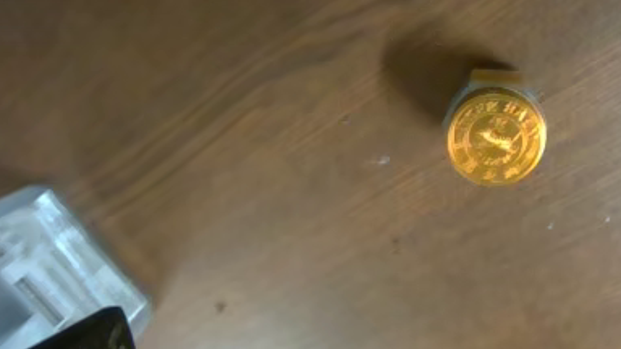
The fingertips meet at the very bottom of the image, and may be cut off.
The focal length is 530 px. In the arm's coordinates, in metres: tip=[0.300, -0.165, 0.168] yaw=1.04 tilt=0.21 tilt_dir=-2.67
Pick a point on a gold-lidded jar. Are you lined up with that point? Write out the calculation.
Gold-lidded jar: pixel (495, 118)
Spot straight below the gripper: (442, 133)
Error right in the image ≈ 0.021 m
Error up in the image ≈ 0.008 m
Image right, in the arm's axes = (cos(yaw), sin(yaw)) = (cos(1.04), sin(1.04)) = (0.506, 0.862)
Image up, in the arm's axes = (-sin(yaw), cos(yaw)) = (-0.862, 0.506)
Move = error right × image right + error up × image up = 0.021 × (0.506, 0.862) + 0.008 × (-0.862, 0.506) = (0.004, 0.022) m
Target = tip + move = (0.300, -0.165) + (0.004, 0.022) = (0.304, -0.143) m
Distance to move = √(0.004² + 0.022²) = 0.022 m
Lined up (within 0.02 m)? 0.022 ≥ 0.02, so no
